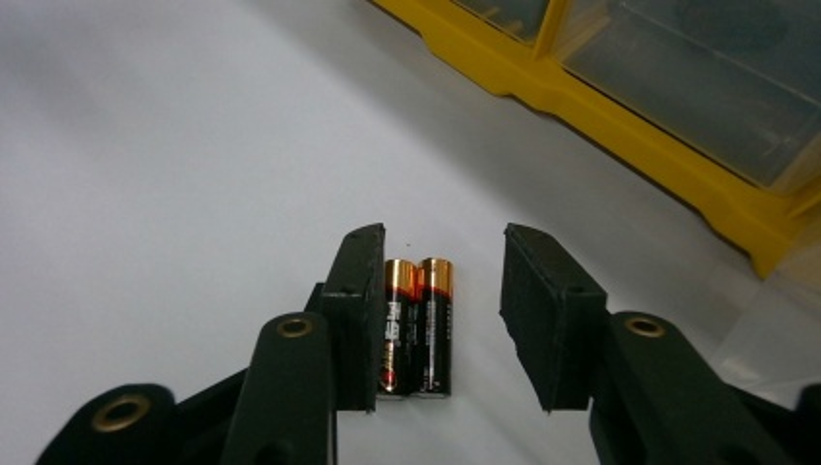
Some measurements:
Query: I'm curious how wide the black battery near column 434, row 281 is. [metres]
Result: ~0.013 metres.
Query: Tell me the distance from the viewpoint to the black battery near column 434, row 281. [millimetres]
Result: ~157 millimetres.
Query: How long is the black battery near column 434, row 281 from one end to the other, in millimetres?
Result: ~49 millimetres.
